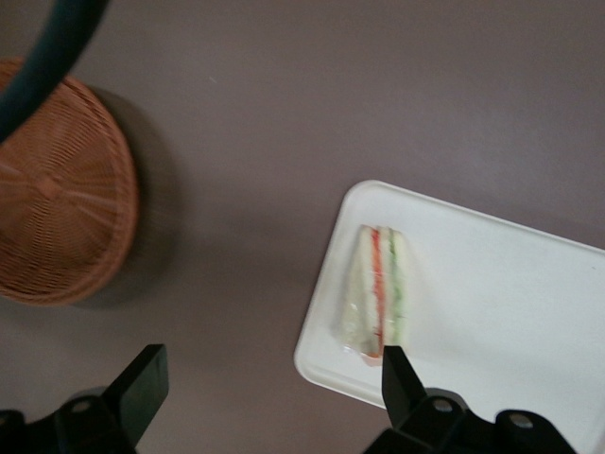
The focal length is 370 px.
Which object, the point at (453, 398) or the tray at (492, 312), has more distance to the camera? Tell me briefly.
The tray at (492, 312) is further.
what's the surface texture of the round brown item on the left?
It has a woven wicker texture with strands radiating from the center.
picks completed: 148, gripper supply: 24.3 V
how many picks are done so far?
148 picks
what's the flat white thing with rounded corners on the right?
a tray
Which one is less deep in the scene, the sandwich at (375, 305) or the point at (118, 402)? Tell me briefly.
It's the point at (118, 402).
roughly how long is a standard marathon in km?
about 42.2 km
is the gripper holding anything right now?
No, the jaws are open with nothing gripped between them.
